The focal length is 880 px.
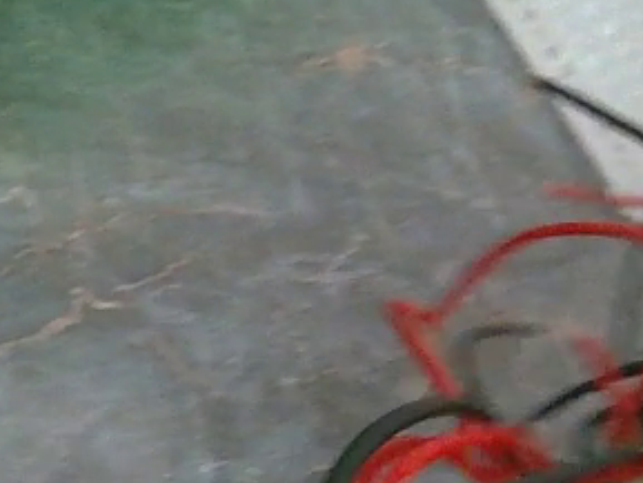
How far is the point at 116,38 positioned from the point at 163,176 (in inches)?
1.66

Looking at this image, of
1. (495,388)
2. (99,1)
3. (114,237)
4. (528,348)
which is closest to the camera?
(114,237)

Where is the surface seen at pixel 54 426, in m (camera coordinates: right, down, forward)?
(-0.061, 0.042, 0.194)

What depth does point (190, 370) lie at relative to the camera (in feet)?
0.740

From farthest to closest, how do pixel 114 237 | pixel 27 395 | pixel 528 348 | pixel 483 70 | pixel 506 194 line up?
pixel 483 70 > pixel 506 194 > pixel 528 348 > pixel 114 237 > pixel 27 395

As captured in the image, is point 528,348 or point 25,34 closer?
point 25,34

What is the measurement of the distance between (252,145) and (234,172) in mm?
14

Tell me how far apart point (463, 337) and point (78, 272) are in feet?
0.489

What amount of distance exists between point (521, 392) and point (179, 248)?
0.497 ft

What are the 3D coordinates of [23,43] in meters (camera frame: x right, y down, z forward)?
(-0.077, -0.051, 0.226)

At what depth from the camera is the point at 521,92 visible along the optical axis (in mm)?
402

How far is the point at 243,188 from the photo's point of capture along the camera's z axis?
0.261 m

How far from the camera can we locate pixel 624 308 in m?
0.401

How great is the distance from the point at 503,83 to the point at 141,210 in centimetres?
21.6

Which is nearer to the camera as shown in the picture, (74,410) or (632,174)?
(74,410)

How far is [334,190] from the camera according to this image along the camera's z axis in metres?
0.290

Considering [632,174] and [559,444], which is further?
[632,174]

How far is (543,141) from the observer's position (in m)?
0.402

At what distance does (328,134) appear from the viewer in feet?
0.978

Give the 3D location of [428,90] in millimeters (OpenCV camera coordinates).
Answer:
(42, -59, 350)

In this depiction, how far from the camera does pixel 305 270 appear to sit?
26.8 cm

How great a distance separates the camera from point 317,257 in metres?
0.274

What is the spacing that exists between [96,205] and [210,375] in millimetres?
53
